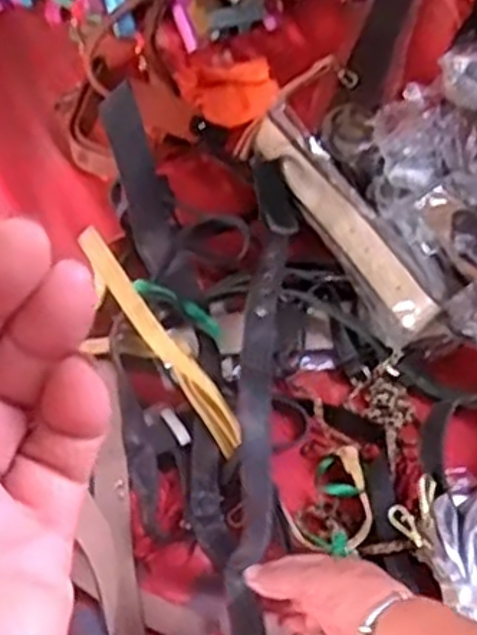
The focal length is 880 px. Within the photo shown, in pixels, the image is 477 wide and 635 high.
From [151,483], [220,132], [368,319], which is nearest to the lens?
[151,483]

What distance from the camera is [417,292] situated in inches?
28.90

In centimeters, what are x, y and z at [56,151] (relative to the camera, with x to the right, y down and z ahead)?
(-17.6, -15.7, 88.4)

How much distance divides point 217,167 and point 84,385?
71.6 cm

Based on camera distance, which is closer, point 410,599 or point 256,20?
point 410,599

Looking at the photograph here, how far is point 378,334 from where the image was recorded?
0.766 meters

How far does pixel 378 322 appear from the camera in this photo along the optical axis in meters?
0.765

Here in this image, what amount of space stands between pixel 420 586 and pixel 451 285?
0.254m

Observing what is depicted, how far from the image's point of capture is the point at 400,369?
0.766 meters

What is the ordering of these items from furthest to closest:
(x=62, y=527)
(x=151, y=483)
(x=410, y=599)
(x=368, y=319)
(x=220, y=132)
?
(x=220, y=132) > (x=368, y=319) > (x=151, y=483) > (x=410, y=599) > (x=62, y=527)

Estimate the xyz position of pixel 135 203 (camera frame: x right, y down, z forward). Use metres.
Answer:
(-0.088, -0.095, 0.778)

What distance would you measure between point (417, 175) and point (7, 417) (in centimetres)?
60.3

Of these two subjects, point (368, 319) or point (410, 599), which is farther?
point (368, 319)

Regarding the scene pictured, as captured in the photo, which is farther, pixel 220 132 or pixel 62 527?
pixel 220 132

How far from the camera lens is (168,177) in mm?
874

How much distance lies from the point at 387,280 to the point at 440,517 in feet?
0.681

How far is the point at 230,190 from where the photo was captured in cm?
88.1

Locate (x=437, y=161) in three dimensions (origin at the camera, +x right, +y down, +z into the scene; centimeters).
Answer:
(16.0, -12.2, 73.2)

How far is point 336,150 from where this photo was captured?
872 mm

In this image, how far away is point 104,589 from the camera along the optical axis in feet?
2.033

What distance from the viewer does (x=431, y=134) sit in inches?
28.61

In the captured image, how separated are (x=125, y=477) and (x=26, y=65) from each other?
47.0 centimetres

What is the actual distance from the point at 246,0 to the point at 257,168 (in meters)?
0.184
